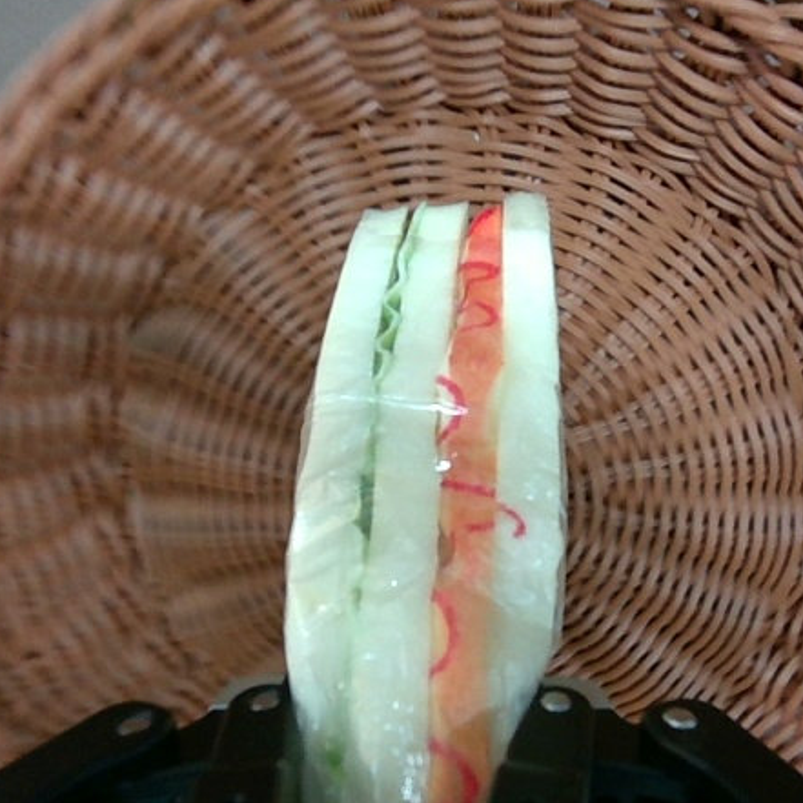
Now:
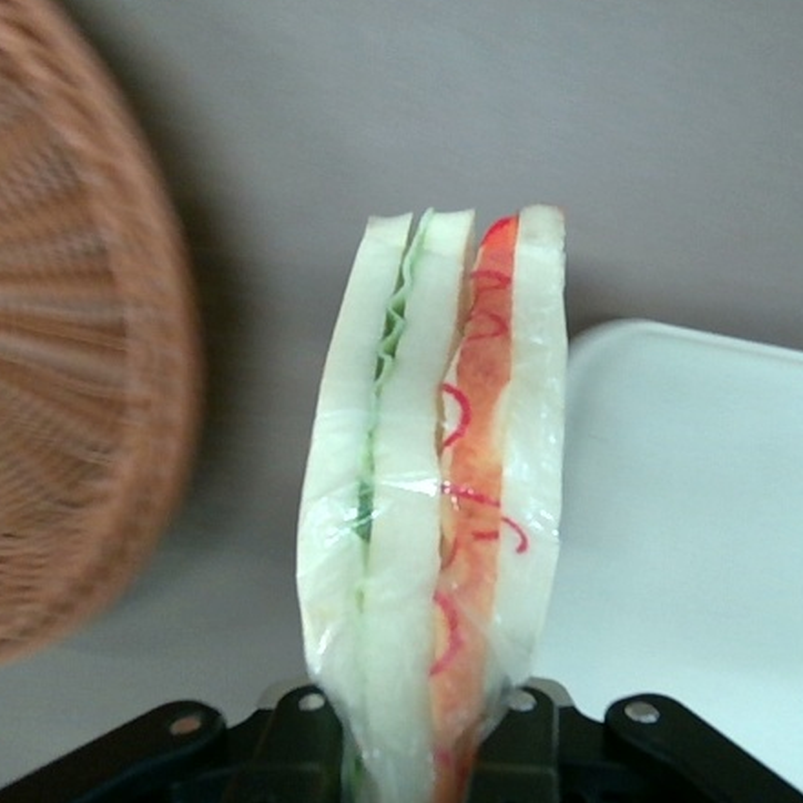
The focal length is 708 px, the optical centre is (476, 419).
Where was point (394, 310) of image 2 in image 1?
moved
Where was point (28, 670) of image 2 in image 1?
out of view
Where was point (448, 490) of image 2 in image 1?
moved
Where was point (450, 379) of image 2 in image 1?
moved
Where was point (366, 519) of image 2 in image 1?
moved
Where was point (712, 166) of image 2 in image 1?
out of view
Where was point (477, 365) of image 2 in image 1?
moved
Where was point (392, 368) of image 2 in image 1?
moved
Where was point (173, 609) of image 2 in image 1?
out of view
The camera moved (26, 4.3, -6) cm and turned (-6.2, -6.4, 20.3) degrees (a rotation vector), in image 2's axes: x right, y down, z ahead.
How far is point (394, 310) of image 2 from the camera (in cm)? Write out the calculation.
Same point in image 1: it moved, so can't triangulate
Depth by eye ≈ 14.0 cm
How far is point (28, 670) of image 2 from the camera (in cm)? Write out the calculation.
Same point in image 1: out of view, so can't triangulate
Depth by eye ≈ 34.4 cm
